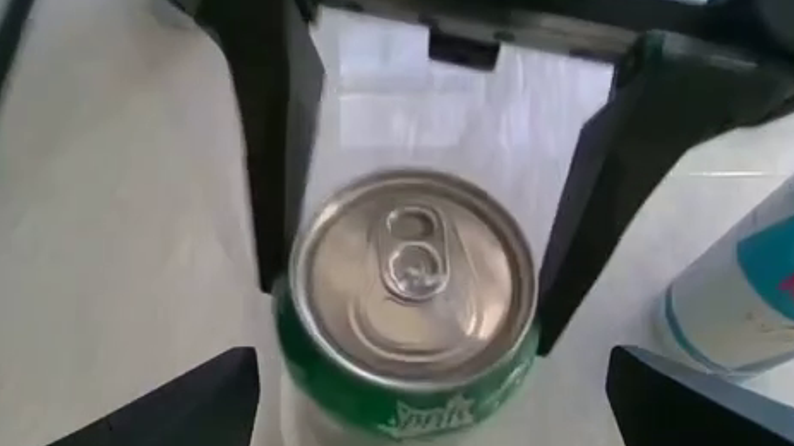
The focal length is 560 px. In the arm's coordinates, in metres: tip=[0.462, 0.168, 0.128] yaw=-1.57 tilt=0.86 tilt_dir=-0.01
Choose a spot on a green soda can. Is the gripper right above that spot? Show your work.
Green soda can: pixel (405, 292)
Where the gripper would land: (438, 377)
Error right in the picture ≈ -0.006 m
Error up in the picture ≈ 0.019 m
Picture right, in the arm's axes = (cos(yaw), sin(yaw)) = (cos(-1.57), sin(-1.57)) = (0.001, -1.000)
Picture up, in the arm's axes = (-sin(yaw), cos(yaw)) = (1.000, 0.001)
Move = error right × picture right + error up × picture up = -0.006 × (0.001, -1.000) + 0.019 × (1.000, 0.001) = (0.019, 0.006) m
Target = tip + move = (0.462, 0.168) + (0.019, 0.006) = (0.481, 0.174) m
Length of the move = √(0.019² + 0.006²) = 0.01992 m
Lined up (within 0.02 m)? 0.01992 < 0.02, so yes
